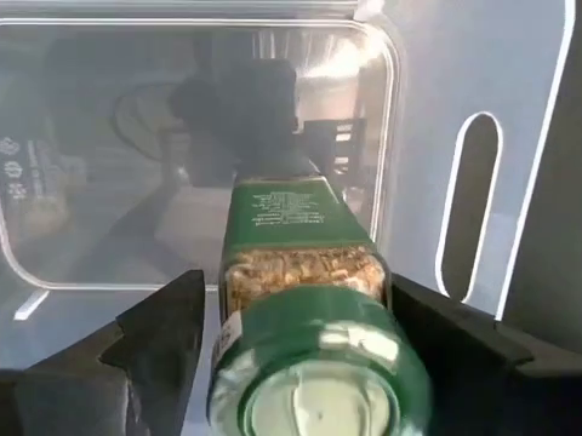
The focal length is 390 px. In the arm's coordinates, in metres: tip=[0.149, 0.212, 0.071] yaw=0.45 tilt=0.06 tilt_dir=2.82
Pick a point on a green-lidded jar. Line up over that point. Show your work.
Green-lidded jar: pixel (306, 351)
Where the gripper would land: (295, 287)
Gap right in the picture ≈ -0.001 m
Gap up in the picture ≈ 0.007 m, after correcting for the viewing angle (in raw pixels, the point is below the landing spot)
Picture right, in the arm's axes = (cos(yaw), sin(yaw)) = (cos(0.45), sin(0.45)) = (0.900, 0.435)
Picture up, in the arm's axes = (-sin(yaw), cos(yaw)) = (-0.435, 0.900)
Move = gap right × picture right + gap up × picture up = -0.001 × (0.900, 0.435) + 0.007 × (-0.435, 0.900) = (-0.004, 0.006) m
Goal = tip + move = (0.149, 0.212) + (-0.004, 0.006) = (0.145, 0.218) m
Distance to move = √((-0.004)² + 0.006²) = 0.007 m
Already lined up (within 0.02 m)? 0.007 < 0.02, so yes
